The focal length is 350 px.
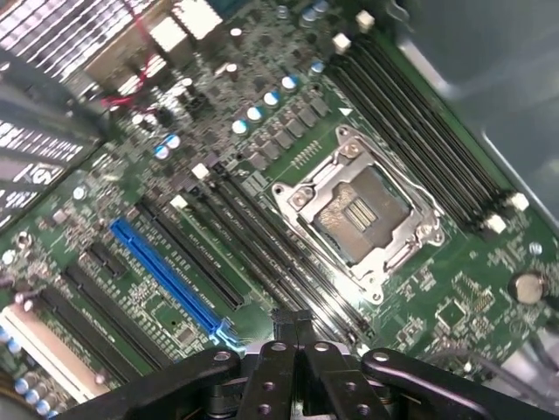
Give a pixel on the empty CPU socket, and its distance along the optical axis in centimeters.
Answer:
(357, 214), 22.0 centimeters

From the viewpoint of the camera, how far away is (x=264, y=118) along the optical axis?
0.22 m

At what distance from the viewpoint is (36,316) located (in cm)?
21.1

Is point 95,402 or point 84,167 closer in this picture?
point 95,402

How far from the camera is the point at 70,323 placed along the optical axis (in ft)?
0.68

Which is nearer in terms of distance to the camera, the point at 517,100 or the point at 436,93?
the point at 517,100

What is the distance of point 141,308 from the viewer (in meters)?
0.22

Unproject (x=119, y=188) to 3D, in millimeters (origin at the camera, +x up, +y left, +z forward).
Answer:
(16, 100, 215)

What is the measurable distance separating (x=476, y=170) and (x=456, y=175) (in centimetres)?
1.3

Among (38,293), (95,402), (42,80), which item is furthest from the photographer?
(38,293)

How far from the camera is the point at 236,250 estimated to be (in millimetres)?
219

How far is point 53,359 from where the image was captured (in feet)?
0.66

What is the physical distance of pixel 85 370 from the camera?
21.0 centimetres

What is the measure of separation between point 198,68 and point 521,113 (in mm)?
188

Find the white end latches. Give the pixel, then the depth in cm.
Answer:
(199, 171), 19.9 cm

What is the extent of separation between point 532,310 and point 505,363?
1.72 inches

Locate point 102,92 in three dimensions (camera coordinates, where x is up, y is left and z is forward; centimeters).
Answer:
(7.1, 10.3, 19.9)

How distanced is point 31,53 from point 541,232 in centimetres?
31.0

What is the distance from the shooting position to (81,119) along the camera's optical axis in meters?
0.20
